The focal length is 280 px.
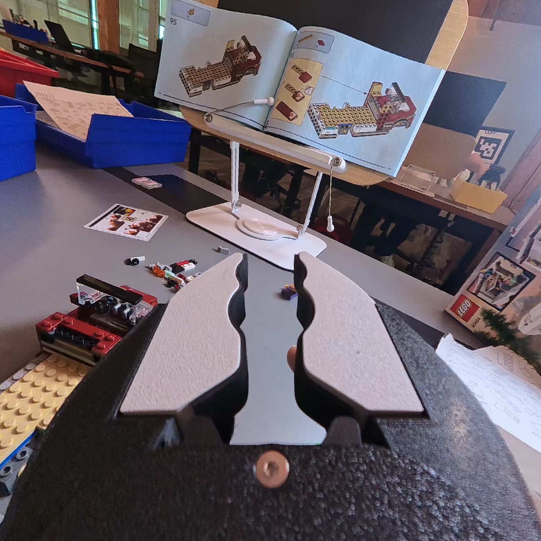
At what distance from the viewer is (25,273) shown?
0.908 feet

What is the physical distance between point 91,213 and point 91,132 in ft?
0.679

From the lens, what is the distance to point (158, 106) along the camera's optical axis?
3579mm

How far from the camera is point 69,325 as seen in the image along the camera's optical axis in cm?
18.9

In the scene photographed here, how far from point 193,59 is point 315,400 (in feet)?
1.568

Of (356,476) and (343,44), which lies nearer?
(356,476)

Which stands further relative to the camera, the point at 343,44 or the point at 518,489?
the point at 343,44

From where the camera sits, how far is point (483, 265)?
38.4 cm

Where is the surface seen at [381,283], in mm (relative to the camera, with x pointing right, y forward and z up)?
(184, 456, -23)

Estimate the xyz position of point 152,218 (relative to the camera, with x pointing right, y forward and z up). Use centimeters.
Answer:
(-18.6, 44.5, 8.1)

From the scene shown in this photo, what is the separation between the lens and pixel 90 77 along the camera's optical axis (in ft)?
10.357

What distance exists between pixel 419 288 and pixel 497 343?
137mm

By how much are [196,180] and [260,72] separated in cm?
34.7

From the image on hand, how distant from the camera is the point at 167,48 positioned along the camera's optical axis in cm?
40.2

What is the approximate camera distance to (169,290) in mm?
309

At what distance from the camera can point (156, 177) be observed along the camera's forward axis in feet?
1.995

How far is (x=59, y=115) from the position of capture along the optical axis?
0.578 metres

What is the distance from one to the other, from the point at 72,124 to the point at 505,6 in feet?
21.349

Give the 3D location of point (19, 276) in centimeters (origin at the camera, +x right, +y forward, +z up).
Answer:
(-24.2, 27.1, -0.7)
